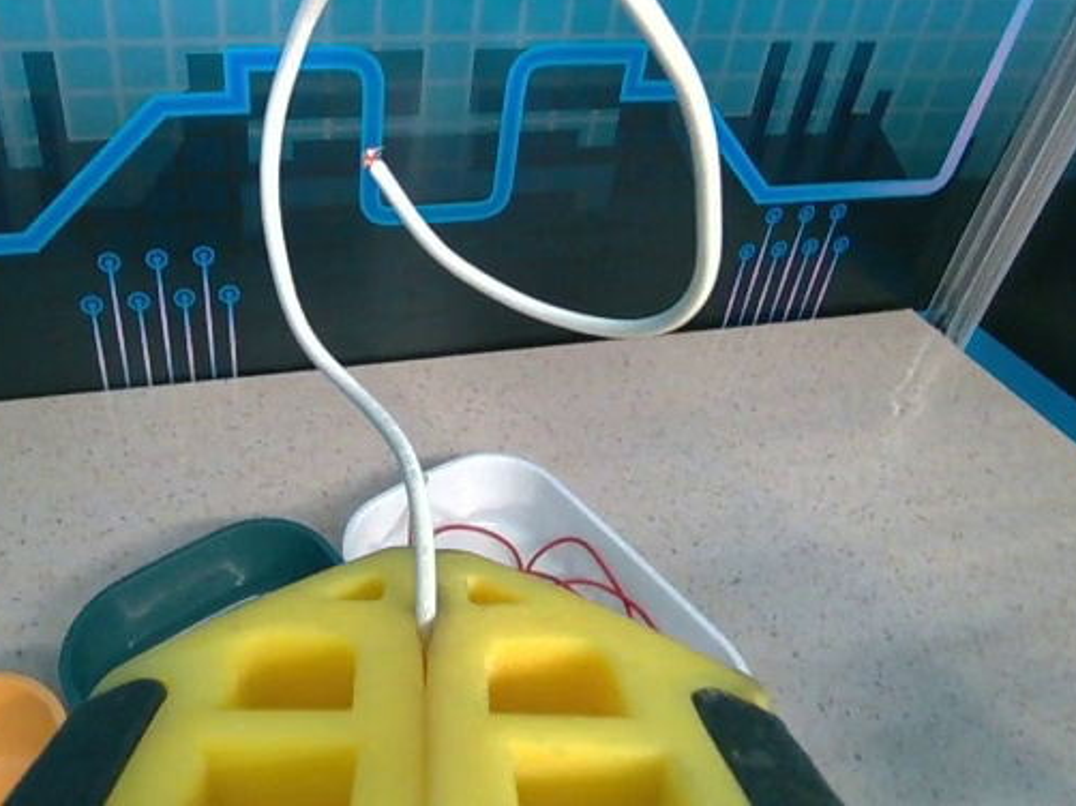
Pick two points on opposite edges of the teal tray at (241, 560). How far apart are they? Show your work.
Real size ≈ 15.7 cm
Edges: (58, 663), (309, 527)
Size in pixels = √((309 - 58)² + (663 - 527)²) = 285 px
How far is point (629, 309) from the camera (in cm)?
82.4
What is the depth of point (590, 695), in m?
0.071
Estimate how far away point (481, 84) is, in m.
0.658
